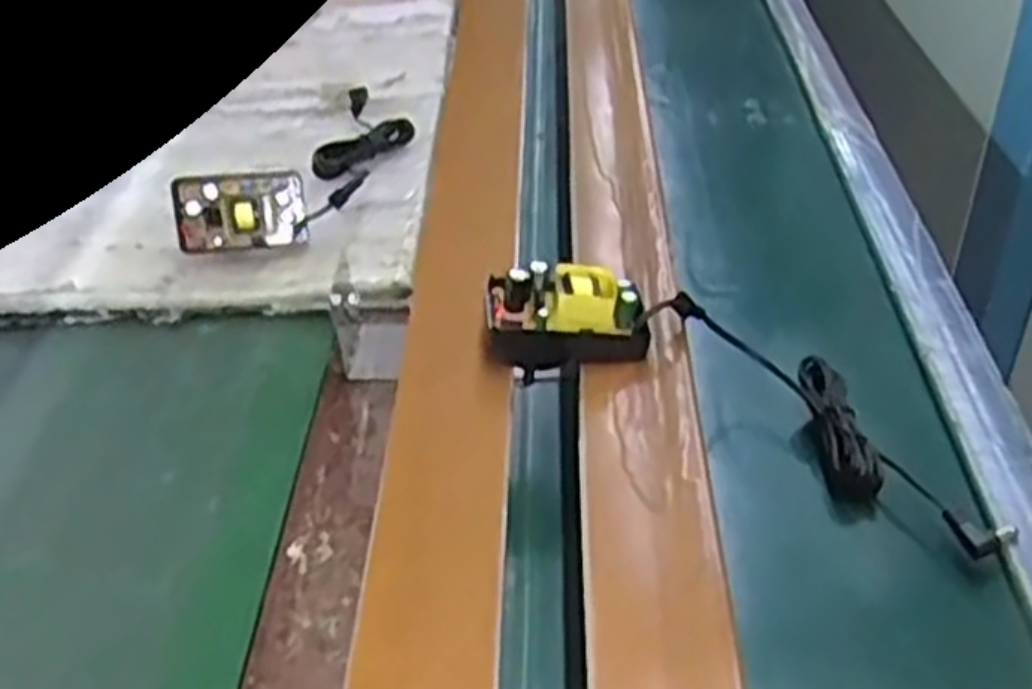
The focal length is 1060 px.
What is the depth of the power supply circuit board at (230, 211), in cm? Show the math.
Endpoints: (174, 217), (306, 204)
True span ≈ 7.4 cm
Apparent span = √((306 − 174)² + (217 − 204)²) = 133 px
Distance = focal length × true span ÷ apparent span = 1060 × 7.4 ÷ 133 = 59.0 cm
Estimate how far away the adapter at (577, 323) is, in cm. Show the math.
Endpoints: (486, 321), (644, 305)
True span ≈ 7.0 cm
Apparent span = √((644 − 486)² + (321 − 305)²) = 159 px
Distance = focal length × true span ÷ apparent span = 1060 × 7.0 ÷ 159 = 46.7 cm
